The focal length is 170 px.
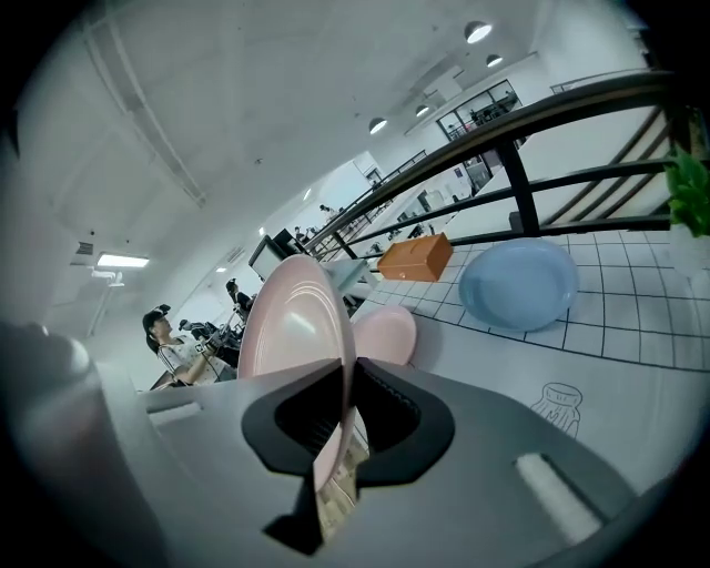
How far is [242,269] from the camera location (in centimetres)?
446.1

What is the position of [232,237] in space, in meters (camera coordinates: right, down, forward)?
(-2.905, -0.909, 3.341)

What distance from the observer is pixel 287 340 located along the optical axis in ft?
0.632

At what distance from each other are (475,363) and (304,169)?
15.565ft

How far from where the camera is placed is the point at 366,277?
105.0 centimetres

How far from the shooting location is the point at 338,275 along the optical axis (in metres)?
1.091

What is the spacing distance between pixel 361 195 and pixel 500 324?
569.9 centimetres

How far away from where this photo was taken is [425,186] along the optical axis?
566.3cm

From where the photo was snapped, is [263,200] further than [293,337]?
Yes

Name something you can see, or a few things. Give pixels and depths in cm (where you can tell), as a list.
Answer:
- large pink plate (294,323): 19.0 cm
- smaller pink plate (386,332): 44.2 cm
- blue plate (519,282)

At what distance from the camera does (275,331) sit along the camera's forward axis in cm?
21.2

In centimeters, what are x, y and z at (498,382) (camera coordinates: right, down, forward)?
(22.4, 16.6, 18.9)

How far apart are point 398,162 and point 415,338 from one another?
21.965 ft

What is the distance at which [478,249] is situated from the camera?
0.433 m

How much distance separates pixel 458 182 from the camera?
5.831 meters

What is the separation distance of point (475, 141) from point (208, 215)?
4.451 meters

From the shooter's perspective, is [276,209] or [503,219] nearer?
[503,219]

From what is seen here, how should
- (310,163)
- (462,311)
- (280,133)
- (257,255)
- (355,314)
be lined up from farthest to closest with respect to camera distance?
1. (310,163)
2. (280,133)
3. (257,255)
4. (355,314)
5. (462,311)
